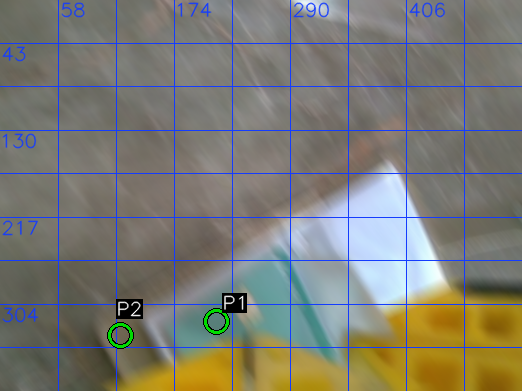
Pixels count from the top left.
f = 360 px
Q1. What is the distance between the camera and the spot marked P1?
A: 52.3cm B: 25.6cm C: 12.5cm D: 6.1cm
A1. C

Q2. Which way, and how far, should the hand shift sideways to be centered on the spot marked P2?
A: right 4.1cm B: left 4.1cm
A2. B

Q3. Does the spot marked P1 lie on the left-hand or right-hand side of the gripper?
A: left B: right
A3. A

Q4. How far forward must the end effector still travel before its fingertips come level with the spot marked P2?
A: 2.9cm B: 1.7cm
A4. B

